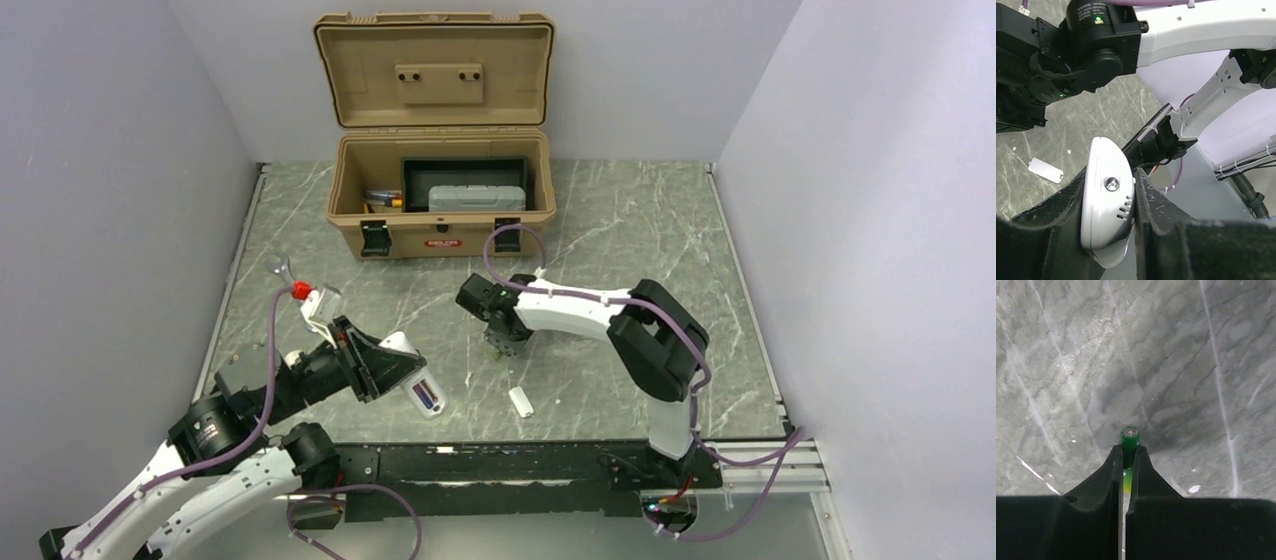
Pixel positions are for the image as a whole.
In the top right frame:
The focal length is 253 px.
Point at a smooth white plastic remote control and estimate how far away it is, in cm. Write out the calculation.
Pixel: (1104, 225)
Opposite edges: (1082, 200), (1132, 205)
Apparent span = √((1132 − 1082)² + (205 − 200)²) = 50 px
Physical span ≈ 1.9 cm
Distance = focal length × physical span / apparent span = 253 × 1.9 / 50 = 9.6 cm
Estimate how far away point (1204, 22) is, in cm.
24.8
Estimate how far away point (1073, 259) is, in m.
0.079
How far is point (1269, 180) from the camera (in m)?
0.987
